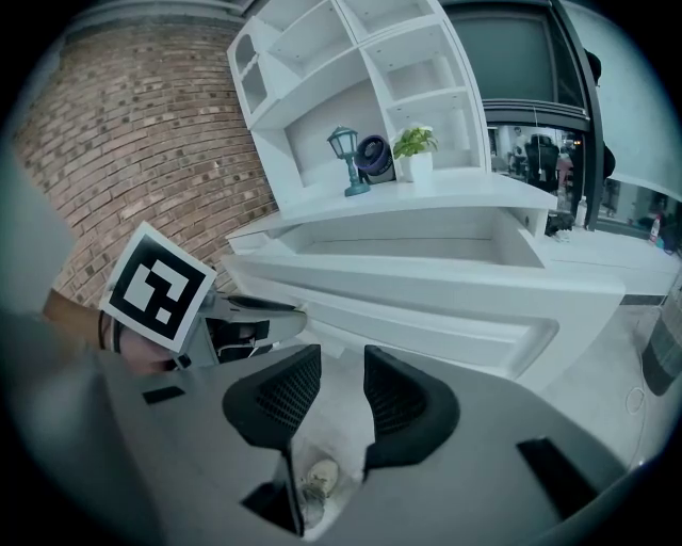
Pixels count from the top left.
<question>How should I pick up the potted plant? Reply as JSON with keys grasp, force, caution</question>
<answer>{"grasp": "close the fingers around the sides of the white pot", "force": "gentle but firm", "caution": "keep it upright and avoid squeezing the leaves"}</answer>
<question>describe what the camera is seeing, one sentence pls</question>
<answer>A fisheye view over a black-fingered gripper facing a white desk unit with an open, empty-looking drawer, shelves holding a small lantern and a potted plant, a brick-patterned wall, and another gripper with a square black-and-white marker on the left.</answer>
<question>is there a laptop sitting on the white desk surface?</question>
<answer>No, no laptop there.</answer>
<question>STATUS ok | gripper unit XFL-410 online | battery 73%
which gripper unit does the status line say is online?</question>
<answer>XFL-410</answer>
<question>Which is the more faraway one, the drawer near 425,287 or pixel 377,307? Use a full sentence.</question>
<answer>Checking the drawer near 425,287 against pixel 377,307, the farther from the camera turns out to be pixel 377,307.</answer>
